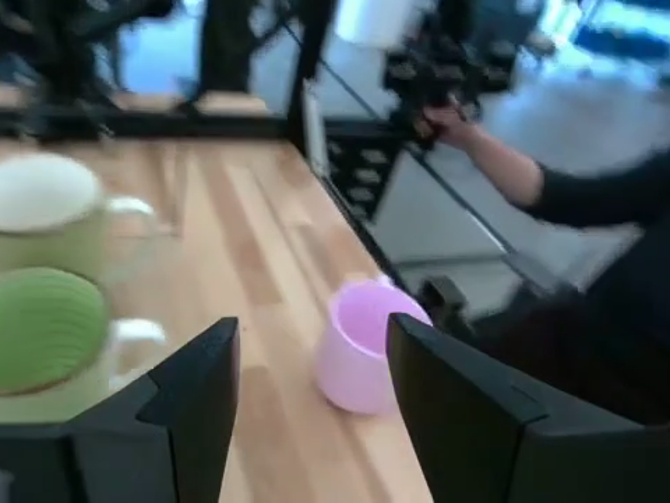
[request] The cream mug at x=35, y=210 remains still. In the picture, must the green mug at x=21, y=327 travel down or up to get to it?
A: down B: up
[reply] B
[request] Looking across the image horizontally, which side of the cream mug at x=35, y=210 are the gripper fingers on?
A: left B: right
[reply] B
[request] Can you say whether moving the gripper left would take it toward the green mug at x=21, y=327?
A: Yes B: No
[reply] A
